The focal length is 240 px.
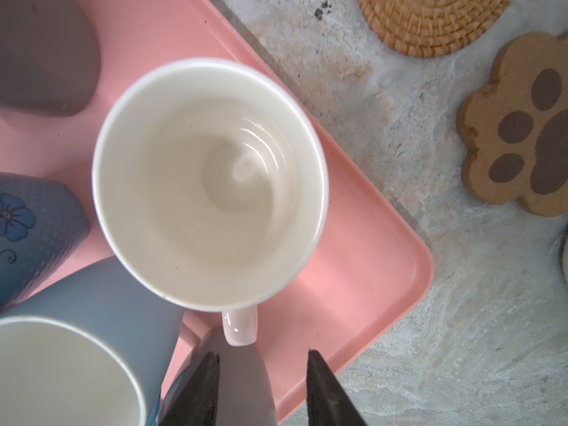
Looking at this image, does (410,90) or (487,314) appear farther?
(487,314)

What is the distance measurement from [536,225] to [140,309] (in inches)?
12.01

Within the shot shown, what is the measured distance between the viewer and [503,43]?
0.19m

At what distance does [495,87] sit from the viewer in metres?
0.19

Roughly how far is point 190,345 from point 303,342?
104 mm

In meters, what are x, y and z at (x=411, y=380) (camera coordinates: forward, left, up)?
(0.246, -0.126, -0.156)

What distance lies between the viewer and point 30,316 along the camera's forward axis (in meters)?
0.08

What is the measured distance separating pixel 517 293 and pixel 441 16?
225mm

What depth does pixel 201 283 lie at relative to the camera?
0.324 ft

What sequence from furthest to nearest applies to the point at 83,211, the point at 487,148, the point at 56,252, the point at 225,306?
1. the point at 487,148
2. the point at 83,211
3. the point at 56,252
4. the point at 225,306

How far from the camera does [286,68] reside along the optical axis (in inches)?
6.95

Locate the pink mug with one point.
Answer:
[211, 185]

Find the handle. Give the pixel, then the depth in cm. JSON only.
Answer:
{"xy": [240, 327], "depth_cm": 11.0}

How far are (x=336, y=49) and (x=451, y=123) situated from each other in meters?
0.10

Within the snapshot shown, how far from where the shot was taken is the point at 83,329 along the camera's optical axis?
0.09 meters

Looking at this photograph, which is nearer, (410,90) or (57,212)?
(57,212)

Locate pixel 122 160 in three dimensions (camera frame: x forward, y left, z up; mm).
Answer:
(87, 63, 19)

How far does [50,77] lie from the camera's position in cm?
12.3

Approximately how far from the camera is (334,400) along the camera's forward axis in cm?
6.7
